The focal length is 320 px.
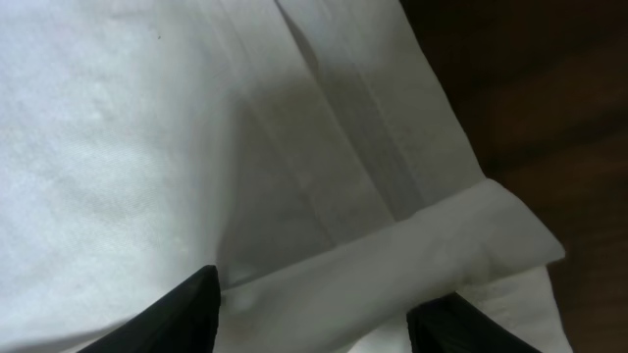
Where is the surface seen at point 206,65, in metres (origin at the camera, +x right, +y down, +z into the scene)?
(-0.031, -0.032, 0.093)

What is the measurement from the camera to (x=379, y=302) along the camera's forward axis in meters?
0.09

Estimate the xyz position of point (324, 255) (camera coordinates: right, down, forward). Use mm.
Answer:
(4, 25, 97)

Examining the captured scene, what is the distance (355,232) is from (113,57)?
0.09 m

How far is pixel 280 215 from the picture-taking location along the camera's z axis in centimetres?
9.7

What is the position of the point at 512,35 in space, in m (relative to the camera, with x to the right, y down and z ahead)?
(0.056, -0.039, 0.088)

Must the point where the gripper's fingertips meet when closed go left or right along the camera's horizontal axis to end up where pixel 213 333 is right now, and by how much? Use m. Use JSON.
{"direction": "left", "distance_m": 0.027}

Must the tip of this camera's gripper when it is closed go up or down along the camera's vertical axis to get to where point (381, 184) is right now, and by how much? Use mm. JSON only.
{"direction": "up", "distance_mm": 32}

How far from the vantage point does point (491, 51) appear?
0.09 metres

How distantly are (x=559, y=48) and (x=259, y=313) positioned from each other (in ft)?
0.38

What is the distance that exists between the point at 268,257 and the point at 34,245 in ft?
0.25

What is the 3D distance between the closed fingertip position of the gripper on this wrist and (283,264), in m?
0.01

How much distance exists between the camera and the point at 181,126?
0.313 feet

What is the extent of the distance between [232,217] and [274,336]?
0.04m

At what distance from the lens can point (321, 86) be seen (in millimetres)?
92

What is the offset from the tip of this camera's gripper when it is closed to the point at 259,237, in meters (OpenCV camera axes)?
(-0.016, -0.016, 0.003)

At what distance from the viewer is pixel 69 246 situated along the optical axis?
0.334 feet

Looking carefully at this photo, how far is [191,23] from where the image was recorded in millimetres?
92

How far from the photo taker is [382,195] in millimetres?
95

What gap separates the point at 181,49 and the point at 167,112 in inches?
0.74

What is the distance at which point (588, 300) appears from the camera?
9.6cm
